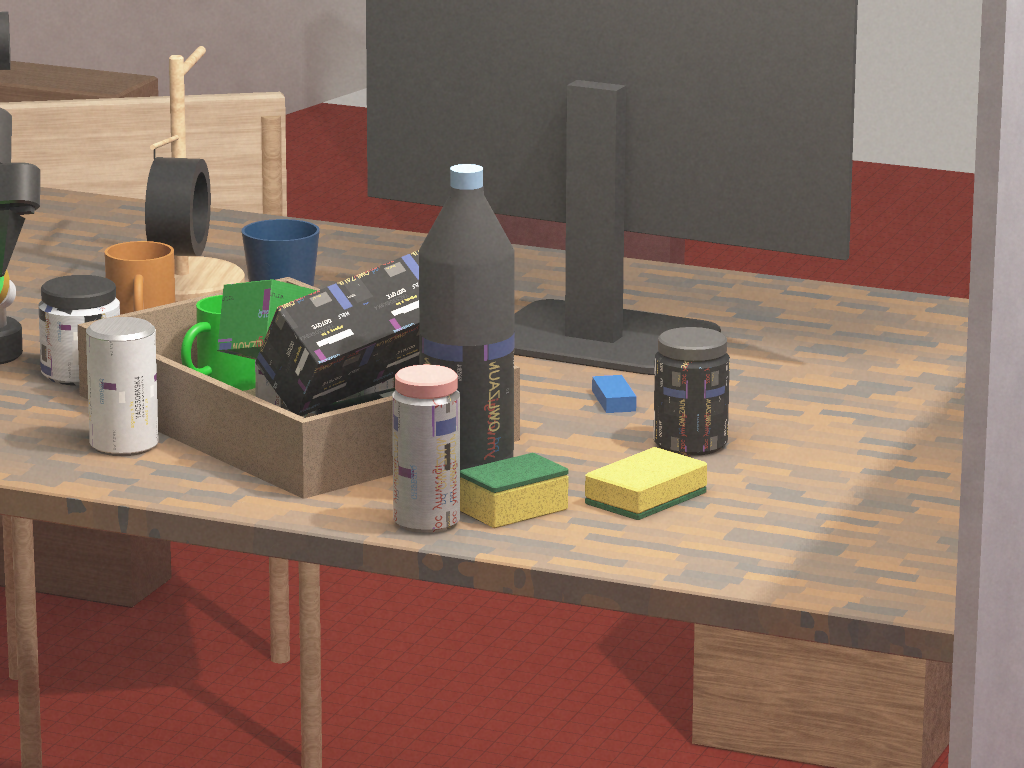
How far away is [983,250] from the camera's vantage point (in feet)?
10.126

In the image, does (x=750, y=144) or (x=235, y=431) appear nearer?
(x=235, y=431)

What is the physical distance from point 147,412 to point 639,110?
622mm

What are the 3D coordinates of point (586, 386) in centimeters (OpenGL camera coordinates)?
(7.5, -0.3, -382.3)

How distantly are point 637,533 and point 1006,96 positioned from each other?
0.599 meters

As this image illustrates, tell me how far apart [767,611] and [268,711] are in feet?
7.085

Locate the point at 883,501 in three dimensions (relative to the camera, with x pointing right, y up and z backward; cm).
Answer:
(34.6, -10.9, -351.1)

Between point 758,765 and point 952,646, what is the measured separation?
198.0 cm

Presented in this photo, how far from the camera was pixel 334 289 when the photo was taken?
140.10 inches

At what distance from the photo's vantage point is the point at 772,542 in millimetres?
3409

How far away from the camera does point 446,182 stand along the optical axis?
398.4cm

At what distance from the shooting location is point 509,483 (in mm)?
3435

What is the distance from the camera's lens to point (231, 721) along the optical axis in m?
5.306

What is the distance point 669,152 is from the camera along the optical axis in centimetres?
386.2

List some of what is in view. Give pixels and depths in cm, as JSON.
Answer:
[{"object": "jar", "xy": [691, 391], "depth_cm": 360.1}]

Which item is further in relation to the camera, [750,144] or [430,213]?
[430,213]

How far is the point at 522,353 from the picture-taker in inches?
153.99

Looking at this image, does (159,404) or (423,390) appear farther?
(159,404)
